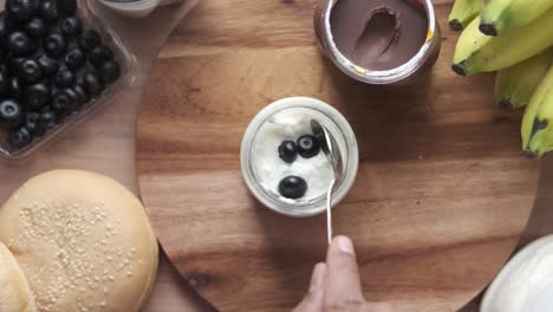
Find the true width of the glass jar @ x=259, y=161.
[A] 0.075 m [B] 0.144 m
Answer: A
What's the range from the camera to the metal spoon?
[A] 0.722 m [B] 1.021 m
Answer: A
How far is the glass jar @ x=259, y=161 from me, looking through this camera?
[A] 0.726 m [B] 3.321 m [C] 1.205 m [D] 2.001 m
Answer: A
